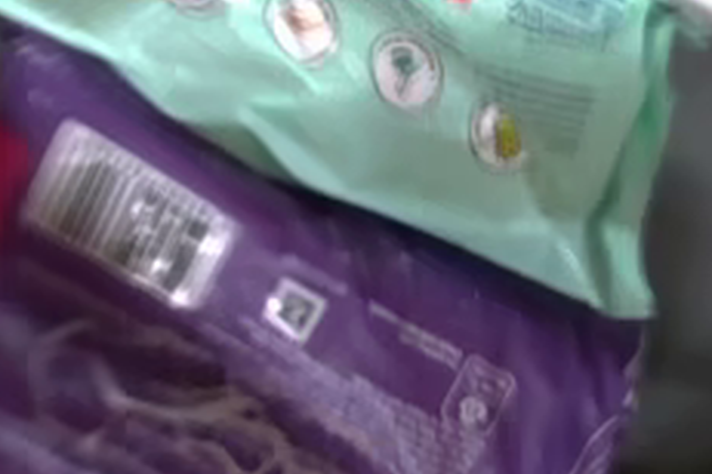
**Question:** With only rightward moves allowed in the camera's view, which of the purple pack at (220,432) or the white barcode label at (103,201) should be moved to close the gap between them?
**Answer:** The white barcode label.

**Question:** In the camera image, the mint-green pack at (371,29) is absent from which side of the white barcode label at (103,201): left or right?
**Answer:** Left.

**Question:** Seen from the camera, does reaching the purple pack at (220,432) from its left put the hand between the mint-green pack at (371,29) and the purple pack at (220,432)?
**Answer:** No.

